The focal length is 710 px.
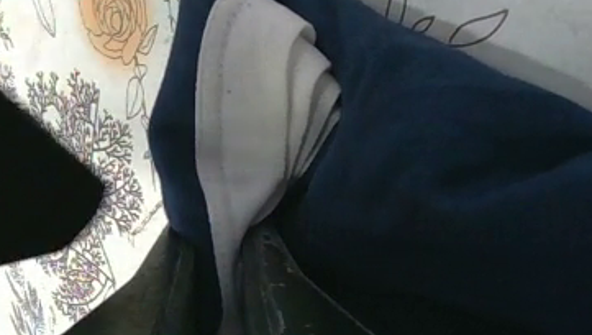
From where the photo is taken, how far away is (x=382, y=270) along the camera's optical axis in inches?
4.68

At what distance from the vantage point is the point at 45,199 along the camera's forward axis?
0.10 metres

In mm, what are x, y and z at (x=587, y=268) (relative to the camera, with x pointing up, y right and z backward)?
(-14, 40, -102)

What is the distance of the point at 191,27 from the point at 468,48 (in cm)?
4.8

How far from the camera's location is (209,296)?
13.2 centimetres

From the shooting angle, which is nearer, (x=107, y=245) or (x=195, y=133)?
(x=195, y=133)

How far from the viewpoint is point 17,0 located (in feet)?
0.63

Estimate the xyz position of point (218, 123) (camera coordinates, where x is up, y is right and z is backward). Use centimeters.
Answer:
(0.8, -1.4, -12.7)

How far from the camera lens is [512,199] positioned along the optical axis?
104 millimetres

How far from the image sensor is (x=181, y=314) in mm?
98

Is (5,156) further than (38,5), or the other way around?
(38,5)

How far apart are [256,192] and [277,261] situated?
1.8 cm

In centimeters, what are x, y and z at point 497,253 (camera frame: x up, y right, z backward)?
(-1.2, 2.9, -10.7)

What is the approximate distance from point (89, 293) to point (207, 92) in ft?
0.36

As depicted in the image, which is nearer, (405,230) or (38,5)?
(405,230)

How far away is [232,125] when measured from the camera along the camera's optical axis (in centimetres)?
12.6

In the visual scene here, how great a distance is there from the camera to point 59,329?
23.1 cm

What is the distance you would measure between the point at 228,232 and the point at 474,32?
5.5 centimetres

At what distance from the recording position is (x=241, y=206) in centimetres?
13.0

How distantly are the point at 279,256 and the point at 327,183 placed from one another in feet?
0.05

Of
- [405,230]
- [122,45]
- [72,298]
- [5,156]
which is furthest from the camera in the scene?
[72,298]

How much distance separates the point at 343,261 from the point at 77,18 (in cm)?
9.9

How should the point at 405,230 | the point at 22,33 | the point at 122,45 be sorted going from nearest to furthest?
the point at 405,230, the point at 122,45, the point at 22,33
